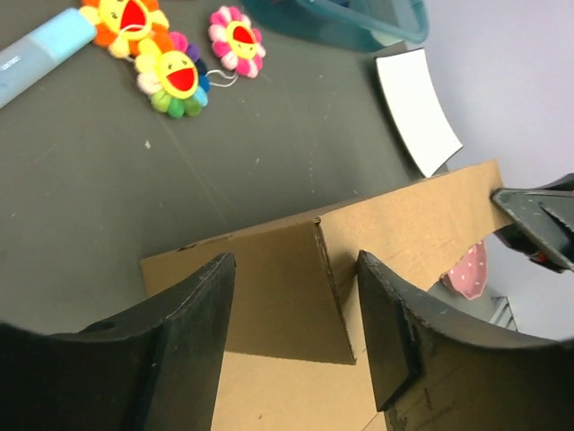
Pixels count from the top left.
**Along the camera's axes (x right, y down, z forward), how many cm is the pale blue tube from the gripper's fingertips in x, in y, and in z? Make each value positive if it lies on that axis's positive side of the fingertips.**
[-17.4, -12.3, 8.0]

**Suppose the fingertips of the gripper sit at the origin. Along the camera axes, x right, y down, z forward, where is the flower toy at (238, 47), in cm?**
[-5.6, -19.2, 20.8]

